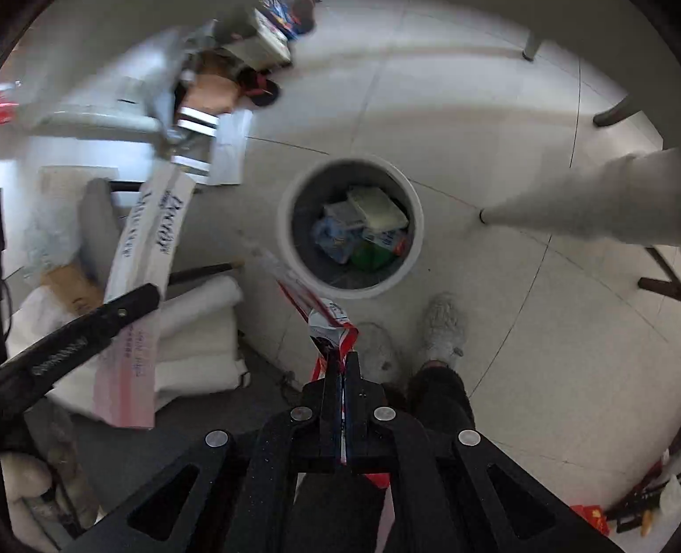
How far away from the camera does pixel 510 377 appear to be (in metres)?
0.608

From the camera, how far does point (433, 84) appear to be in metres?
0.570

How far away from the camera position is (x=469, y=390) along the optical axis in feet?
2.129

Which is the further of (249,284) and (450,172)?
(249,284)

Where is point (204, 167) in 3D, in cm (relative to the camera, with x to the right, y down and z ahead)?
(-44.3, -36.2, 76.2)

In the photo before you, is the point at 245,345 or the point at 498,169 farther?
the point at 245,345

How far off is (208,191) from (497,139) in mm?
899

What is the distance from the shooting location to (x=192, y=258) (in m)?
0.887

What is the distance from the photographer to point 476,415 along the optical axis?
0.649 m

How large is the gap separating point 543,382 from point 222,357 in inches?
35.32

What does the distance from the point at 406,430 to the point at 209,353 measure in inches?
26.91

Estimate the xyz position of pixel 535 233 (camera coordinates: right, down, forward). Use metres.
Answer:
(0.487, -0.113, 0.550)

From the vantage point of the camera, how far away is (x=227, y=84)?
67.5cm

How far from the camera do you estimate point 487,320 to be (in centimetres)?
61.7

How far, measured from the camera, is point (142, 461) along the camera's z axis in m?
0.336

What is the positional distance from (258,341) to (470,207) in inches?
29.04

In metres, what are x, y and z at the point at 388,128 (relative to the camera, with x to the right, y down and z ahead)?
(0.124, -0.388, 0.630)

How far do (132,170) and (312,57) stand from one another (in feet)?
2.393

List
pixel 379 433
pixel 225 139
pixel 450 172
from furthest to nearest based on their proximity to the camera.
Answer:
pixel 225 139
pixel 450 172
pixel 379 433

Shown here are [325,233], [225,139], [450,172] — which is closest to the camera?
[325,233]

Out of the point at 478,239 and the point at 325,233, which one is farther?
the point at 478,239

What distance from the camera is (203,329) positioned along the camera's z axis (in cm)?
64.2

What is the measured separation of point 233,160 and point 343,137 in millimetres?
349
